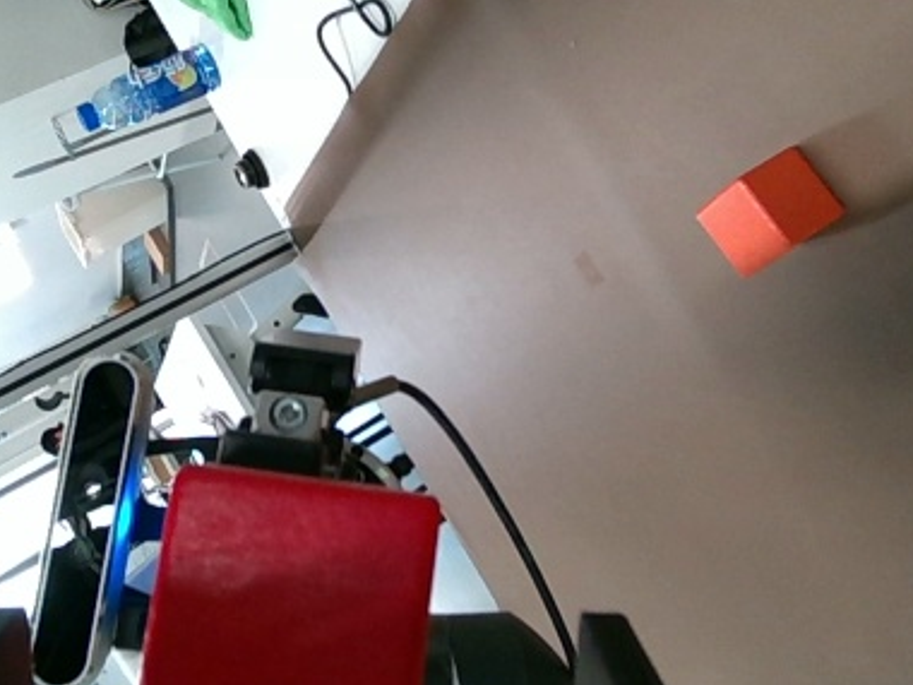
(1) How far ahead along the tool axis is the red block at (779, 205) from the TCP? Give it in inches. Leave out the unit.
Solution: 14.4
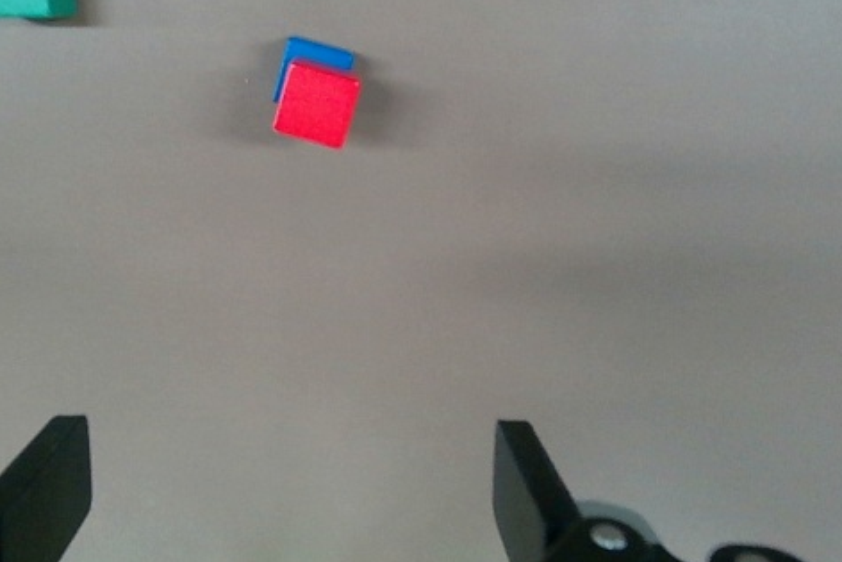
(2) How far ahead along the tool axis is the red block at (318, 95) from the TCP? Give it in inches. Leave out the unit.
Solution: 12.4
